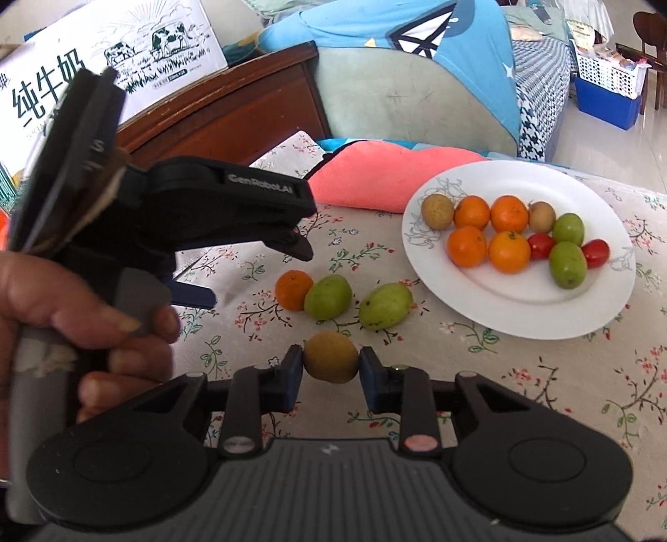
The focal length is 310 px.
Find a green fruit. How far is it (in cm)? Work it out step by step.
Pixel: (385, 307)
Endpoints: (361, 324), (409, 290)
Size in the image = sqrt((409 - 361)^2 + (324 - 290)^2) = 59 px
Physical size: about 3.9 cm
Depth = focal length * physical size / size in the image = 310 * 3.9 / 59 = 20.5 cm
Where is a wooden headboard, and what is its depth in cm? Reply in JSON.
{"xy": [244, 110], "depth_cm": 37.3}
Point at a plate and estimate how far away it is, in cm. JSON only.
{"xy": [526, 305], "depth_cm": 17.3}
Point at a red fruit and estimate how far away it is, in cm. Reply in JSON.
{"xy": [540, 243], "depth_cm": 18.6}
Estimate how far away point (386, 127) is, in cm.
43.8
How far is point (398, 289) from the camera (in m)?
0.200
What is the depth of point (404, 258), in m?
0.247
